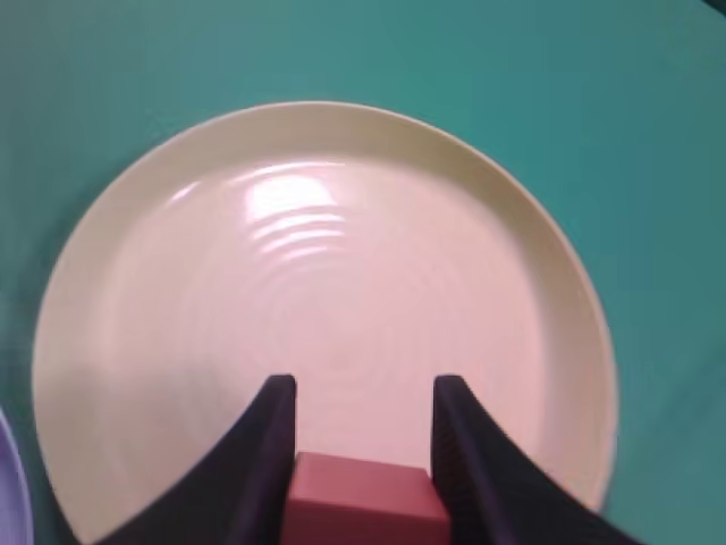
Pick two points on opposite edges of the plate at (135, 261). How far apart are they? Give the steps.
Physical size: about 19.7 cm
Edge pixels: (36, 333), (595, 295)
Size in the image = sqrt((595 - 36)^2 + (333 - 295)^2) = 560 px
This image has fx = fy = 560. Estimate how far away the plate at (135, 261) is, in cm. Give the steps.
Distance = focal length * physical size / size in the image = 560 * 19.7 / 560 = 19.7 cm
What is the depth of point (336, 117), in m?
0.242
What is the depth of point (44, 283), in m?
0.211
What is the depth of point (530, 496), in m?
0.075
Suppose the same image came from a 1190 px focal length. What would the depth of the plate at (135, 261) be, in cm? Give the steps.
Distance = focal length * physical size / size in the image = 1190 * 19.7 / 560 = 41.9 cm
